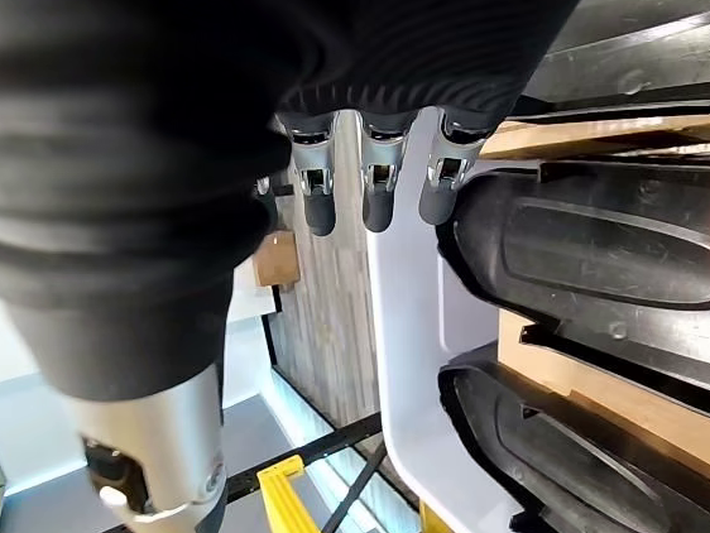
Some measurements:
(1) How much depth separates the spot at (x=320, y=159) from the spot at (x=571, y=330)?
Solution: 208 millimetres
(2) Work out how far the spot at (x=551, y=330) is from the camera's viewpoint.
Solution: 374 millimetres
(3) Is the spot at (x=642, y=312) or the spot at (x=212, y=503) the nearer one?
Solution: the spot at (x=212, y=503)
